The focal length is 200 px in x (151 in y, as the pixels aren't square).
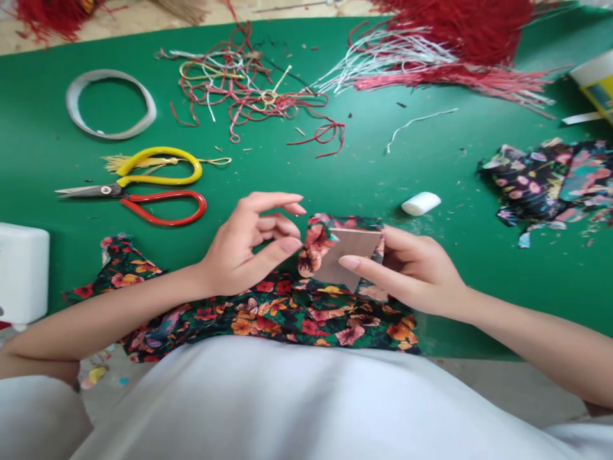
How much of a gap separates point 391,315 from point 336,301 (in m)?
0.07

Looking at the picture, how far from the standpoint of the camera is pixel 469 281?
245 mm

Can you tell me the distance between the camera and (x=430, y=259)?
16.4cm

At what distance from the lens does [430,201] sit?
20.4 cm

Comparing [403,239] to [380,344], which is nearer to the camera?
[403,239]

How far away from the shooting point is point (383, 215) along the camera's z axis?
0.22 m

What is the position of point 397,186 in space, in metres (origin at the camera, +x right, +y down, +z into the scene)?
(0.083, -0.055, 0.215)

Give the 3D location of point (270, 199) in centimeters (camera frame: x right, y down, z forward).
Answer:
(-2.5, -2.8, 13.7)

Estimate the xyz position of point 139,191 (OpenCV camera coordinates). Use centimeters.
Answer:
(-17.8, -5.5, 18.6)

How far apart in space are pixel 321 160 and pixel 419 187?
9.8cm

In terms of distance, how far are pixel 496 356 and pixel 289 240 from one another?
1.020 feet

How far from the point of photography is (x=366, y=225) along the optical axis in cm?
15.8

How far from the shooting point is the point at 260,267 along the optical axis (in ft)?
0.48

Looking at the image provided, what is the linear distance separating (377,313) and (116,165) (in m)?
0.34

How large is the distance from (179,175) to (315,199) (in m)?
0.14

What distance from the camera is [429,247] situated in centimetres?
16.6

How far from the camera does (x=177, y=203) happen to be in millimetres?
193

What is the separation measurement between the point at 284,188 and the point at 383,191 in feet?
0.31

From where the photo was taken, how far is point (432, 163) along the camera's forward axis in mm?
214
